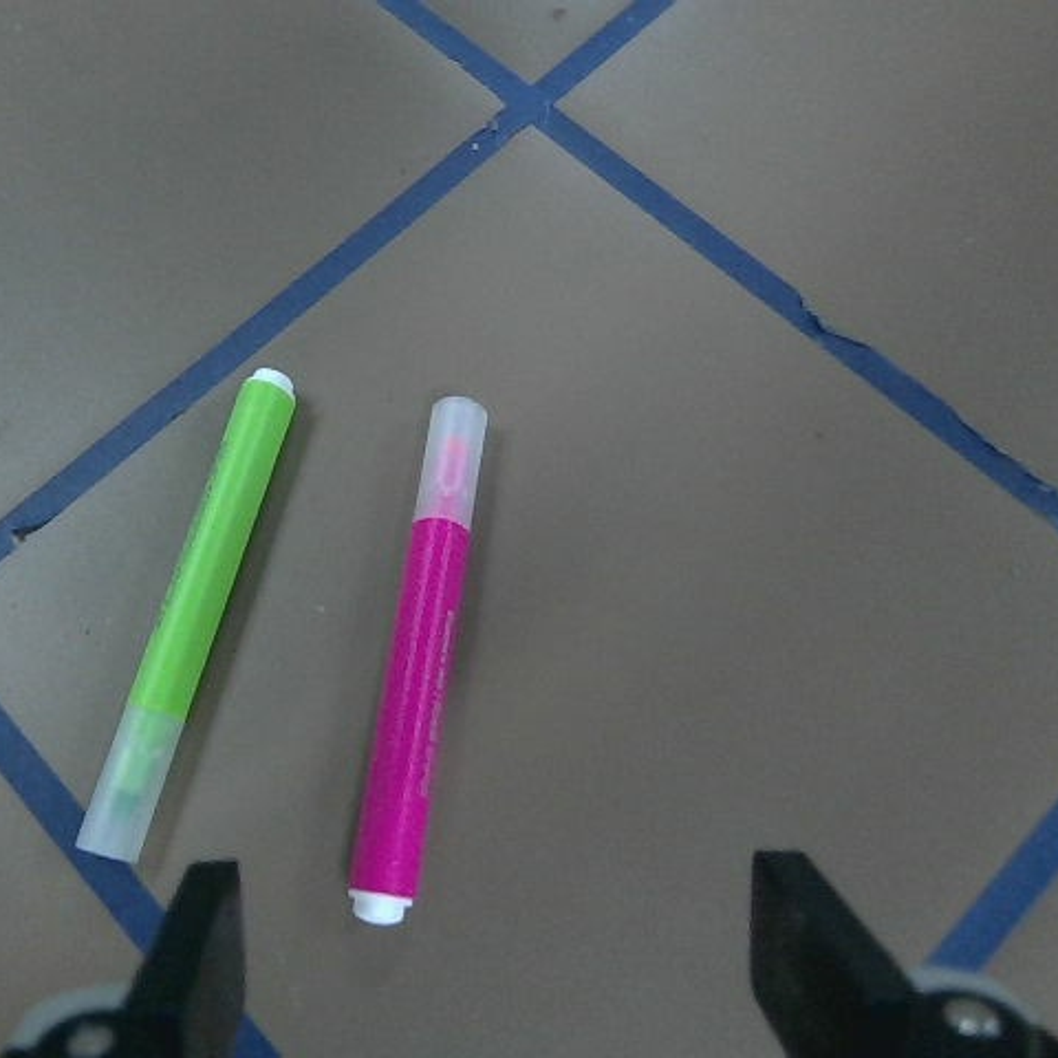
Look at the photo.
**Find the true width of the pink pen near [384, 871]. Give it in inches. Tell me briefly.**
Probably around 0.6 in.

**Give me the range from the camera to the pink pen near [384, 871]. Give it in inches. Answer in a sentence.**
The camera is 9.2 in from the pink pen near [384, 871].

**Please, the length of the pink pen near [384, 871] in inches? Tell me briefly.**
Around 5.3 in, longest side.

